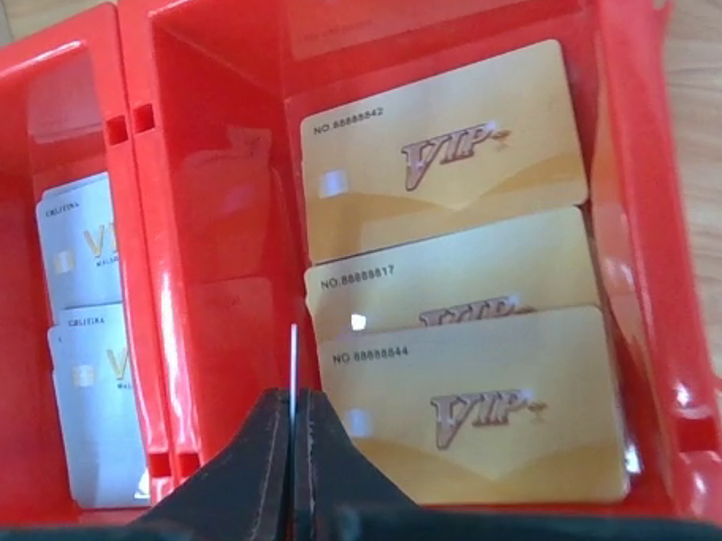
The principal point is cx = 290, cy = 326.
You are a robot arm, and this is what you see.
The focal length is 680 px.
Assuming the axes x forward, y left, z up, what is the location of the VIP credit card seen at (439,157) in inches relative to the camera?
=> (8.4, -1.8, 2.1)
